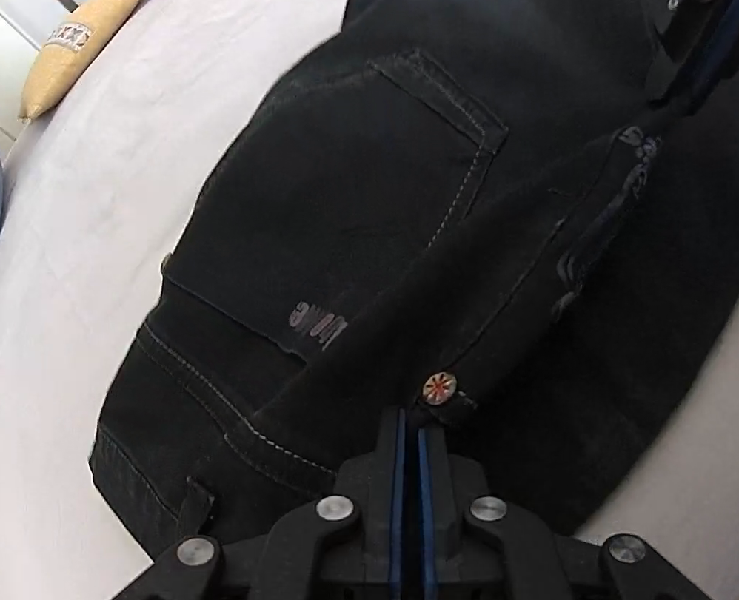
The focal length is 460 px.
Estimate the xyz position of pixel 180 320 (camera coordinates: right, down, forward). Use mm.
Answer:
(-94, 10, 212)

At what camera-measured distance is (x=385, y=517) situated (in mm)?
77

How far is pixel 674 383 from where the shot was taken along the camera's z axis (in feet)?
0.438

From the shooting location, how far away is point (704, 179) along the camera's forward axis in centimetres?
14.8

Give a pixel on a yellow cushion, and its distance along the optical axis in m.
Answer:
(75, 49), 0.724 m

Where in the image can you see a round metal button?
(440, 387)

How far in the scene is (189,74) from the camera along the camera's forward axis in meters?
0.439

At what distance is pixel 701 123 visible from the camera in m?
0.153

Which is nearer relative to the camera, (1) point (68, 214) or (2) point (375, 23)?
(2) point (375, 23)

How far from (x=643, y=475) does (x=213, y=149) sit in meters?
0.363

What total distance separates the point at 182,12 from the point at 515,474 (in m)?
0.762

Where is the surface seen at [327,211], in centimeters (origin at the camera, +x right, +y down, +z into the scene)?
(-1.9, -4.0, 20.4)

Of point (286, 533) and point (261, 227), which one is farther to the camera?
point (261, 227)

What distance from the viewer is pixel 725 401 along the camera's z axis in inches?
5.15

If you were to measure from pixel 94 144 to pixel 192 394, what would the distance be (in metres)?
0.488

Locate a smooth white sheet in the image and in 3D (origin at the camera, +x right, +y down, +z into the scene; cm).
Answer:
(112, 204), at (-26.1, -9.5, 39.9)

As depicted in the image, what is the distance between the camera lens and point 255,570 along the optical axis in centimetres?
6.6

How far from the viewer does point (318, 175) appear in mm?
209

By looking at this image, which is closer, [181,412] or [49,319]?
[181,412]

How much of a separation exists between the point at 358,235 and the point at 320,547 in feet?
0.485
